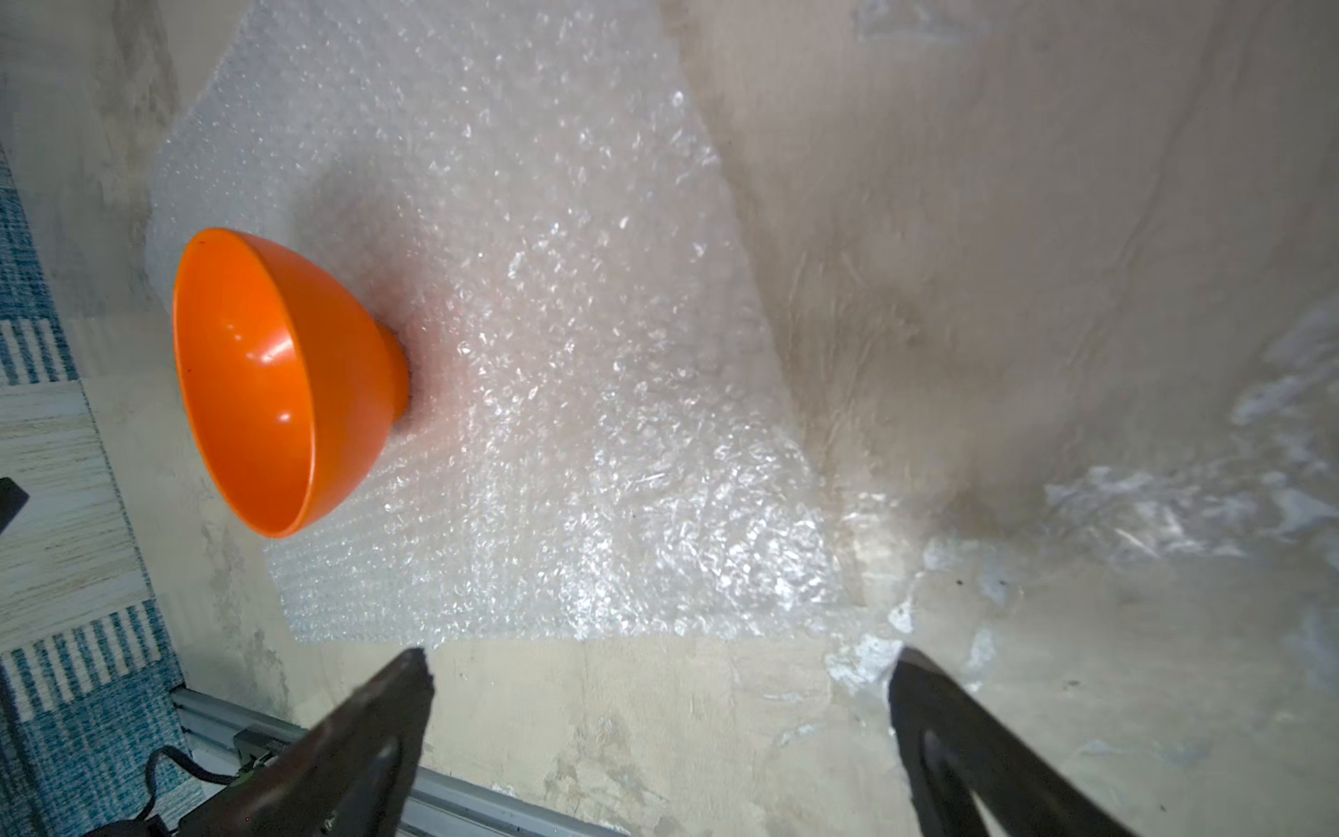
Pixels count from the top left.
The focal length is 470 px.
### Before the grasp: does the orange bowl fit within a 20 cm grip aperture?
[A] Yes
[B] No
[A] Yes

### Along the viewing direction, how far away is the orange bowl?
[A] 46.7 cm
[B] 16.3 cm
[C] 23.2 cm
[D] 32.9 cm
[C] 23.2 cm

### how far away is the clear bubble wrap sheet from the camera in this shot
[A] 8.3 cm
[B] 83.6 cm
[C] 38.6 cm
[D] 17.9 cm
[D] 17.9 cm

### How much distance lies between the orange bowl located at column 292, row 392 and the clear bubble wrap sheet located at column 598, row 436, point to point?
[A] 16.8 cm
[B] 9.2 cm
[A] 16.8 cm

